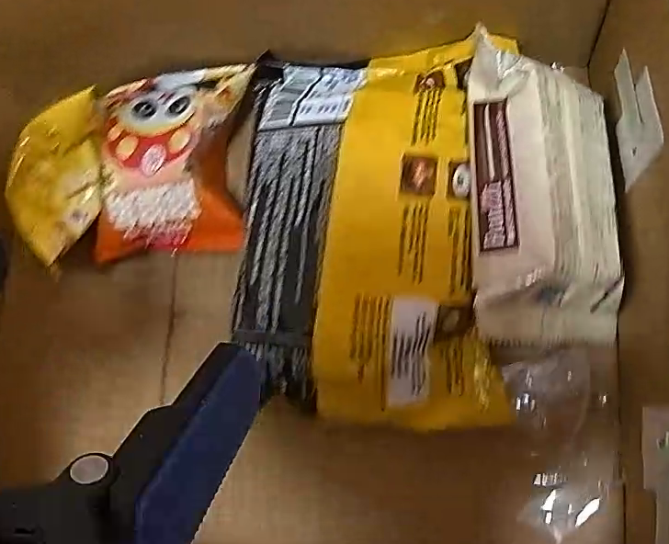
What is the distance between the camera and the spot at pixel x=510, y=68? Report lengths in inches. Roughly is fine. Reply in plain English. -> The spot at pixel x=510, y=68 sits about 7 inches away.
Compared with the spot at pixel x=650, y=311, is the spot at pixel x=418, y=366 closer to the camera? Answer yes or no. -> No
Pick the nearer of the cream packet @ x=547, y=186 and the spot at pixel x=146, y=207. Reply in plain English. -> The cream packet @ x=547, y=186 is closer to the camera.
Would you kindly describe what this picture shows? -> A dark gripper reaches into a cardboard box where a row of packaged items lies beside some clear plastic.
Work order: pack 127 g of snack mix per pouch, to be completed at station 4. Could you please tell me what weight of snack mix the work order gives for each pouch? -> The work order gives 127 g of snack mix per pouch.
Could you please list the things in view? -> There are several colourful packets, some clear plastic, a cardboard box and part of a dark gripper.
What distance separates the spot at pixel x=595, y=208 from the camera? Report lengths in inches. Roughly is fine. Reply in plain English. -> The depth is 7 inches.
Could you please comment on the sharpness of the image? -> Somewhat blurry, with small text unreadable.
